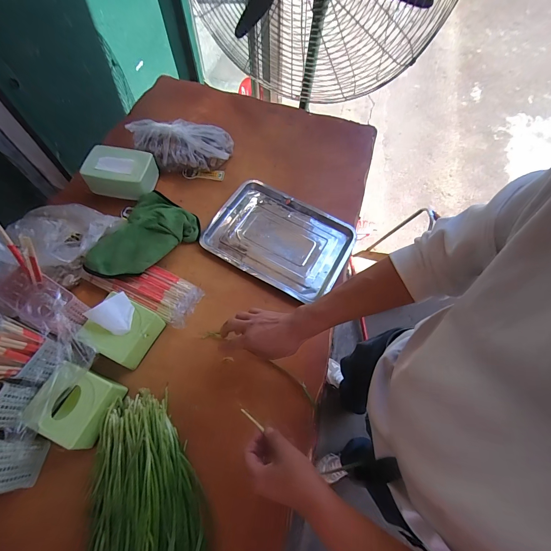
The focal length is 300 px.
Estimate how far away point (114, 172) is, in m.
0.736
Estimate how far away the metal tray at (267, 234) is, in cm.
75.7
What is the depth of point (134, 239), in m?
0.674
